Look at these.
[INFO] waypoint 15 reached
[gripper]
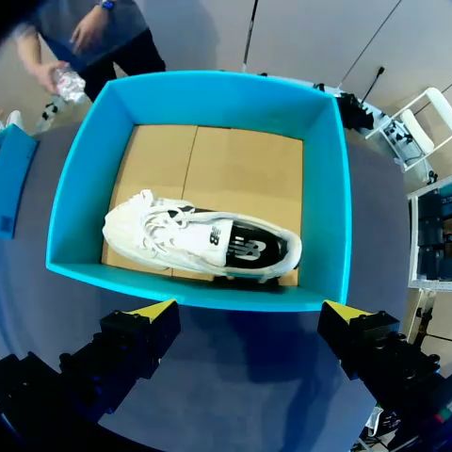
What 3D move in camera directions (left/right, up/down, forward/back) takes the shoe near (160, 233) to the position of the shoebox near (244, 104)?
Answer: 0.099 meters right; 0.212 meters up; 0.054 meters forward
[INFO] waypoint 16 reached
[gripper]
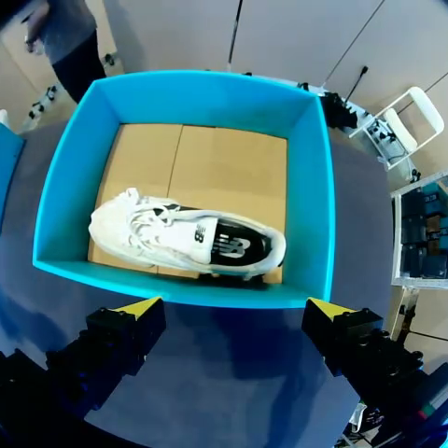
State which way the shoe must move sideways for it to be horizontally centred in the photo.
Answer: Right
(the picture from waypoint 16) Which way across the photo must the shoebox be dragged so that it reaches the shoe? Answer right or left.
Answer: Left
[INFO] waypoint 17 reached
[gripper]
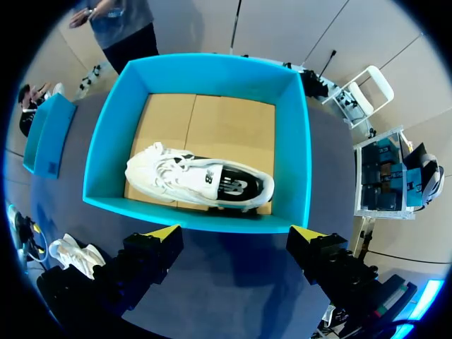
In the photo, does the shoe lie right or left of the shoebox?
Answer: Left
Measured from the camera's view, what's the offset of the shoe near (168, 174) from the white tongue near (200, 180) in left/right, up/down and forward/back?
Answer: 0.057 meters left; 0.007 meters up; 0.008 meters forward
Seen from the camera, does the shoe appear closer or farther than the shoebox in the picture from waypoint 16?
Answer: Closer
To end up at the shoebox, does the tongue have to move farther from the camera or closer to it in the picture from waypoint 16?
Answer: Farther
